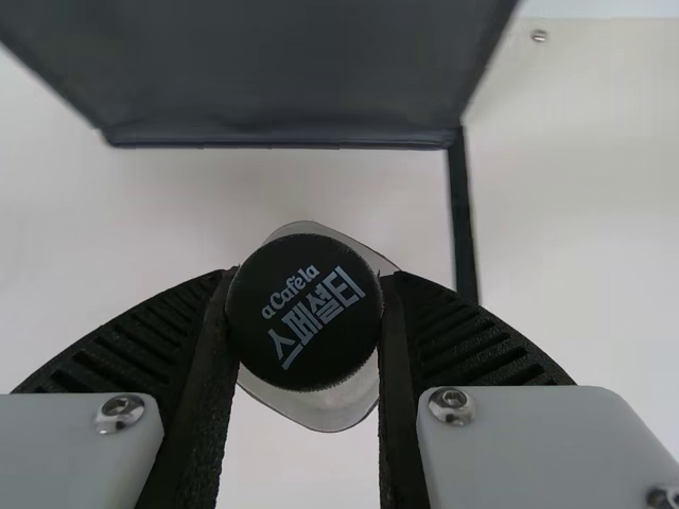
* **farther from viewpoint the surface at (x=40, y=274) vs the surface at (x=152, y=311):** surface at (x=40, y=274)
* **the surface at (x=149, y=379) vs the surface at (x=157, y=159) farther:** surface at (x=157, y=159)
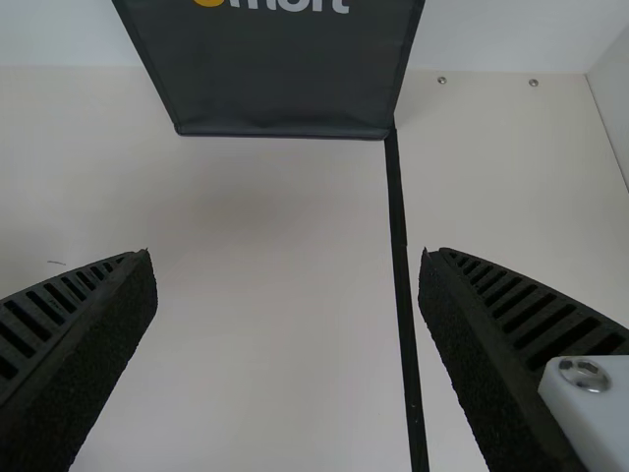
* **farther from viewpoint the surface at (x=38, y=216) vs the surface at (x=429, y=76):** surface at (x=429, y=76)
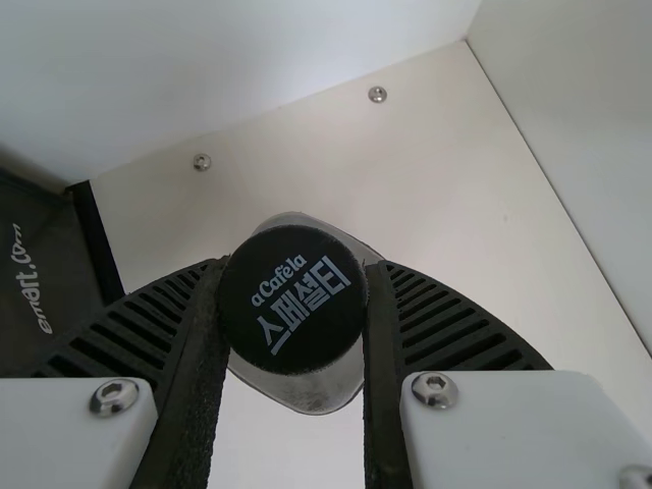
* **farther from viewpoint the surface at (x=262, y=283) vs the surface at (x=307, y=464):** surface at (x=307, y=464)
